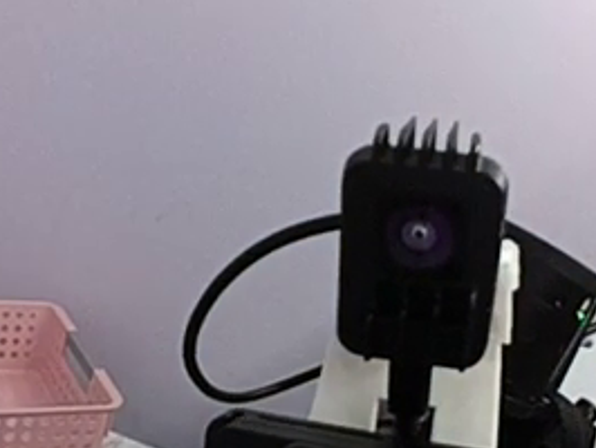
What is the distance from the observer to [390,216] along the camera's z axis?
168mm

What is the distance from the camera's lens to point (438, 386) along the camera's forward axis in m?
0.194

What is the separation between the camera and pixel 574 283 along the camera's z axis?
0.250 meters

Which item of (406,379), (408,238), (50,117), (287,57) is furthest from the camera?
(50,117)

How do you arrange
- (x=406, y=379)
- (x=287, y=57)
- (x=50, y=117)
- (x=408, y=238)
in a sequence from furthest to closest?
(x=50, y=117) → (x=287, y=57) → (x=406, y=379) → (x=408, y=238)

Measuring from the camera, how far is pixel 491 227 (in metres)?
0.164

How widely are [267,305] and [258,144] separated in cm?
16.2

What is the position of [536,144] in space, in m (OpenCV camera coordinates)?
(0.220, -0.076, 0.684)

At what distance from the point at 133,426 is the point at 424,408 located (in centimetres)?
69.3

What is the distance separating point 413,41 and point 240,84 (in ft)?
0.554

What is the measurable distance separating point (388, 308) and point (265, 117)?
0.569 m

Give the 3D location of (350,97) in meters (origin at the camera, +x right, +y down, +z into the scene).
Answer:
(0.049, -0.119, 0.711)

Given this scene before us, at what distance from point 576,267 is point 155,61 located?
571 mm

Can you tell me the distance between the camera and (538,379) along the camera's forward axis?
0.253 m

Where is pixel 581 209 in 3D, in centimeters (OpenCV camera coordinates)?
(26.7, -1.7, 68.7)

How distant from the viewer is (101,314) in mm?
806

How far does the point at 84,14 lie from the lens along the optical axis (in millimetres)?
746

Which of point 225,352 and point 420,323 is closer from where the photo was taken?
point 420,323

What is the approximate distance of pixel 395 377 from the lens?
19.2 centimetres

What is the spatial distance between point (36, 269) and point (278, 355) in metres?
0.285

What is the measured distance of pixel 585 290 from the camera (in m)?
0.251

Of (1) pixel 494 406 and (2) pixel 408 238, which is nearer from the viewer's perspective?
(2) pixel 408 238
